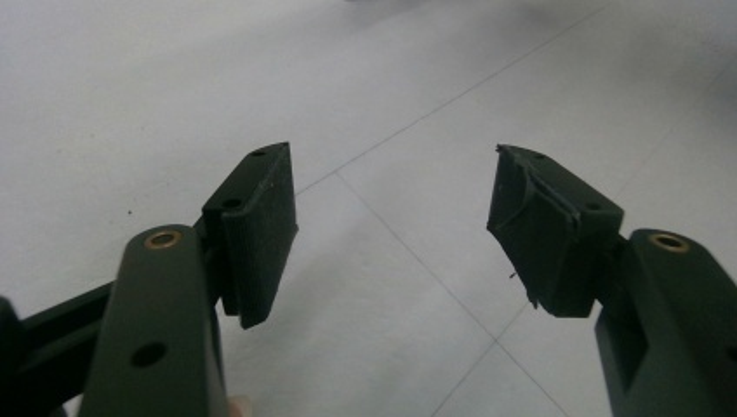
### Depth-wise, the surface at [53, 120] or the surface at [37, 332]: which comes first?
the surface at [37, 332]

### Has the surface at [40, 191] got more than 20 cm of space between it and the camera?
no

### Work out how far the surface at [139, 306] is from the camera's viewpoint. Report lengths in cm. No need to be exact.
6 cm

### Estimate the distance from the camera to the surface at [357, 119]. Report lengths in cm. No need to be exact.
18 cm

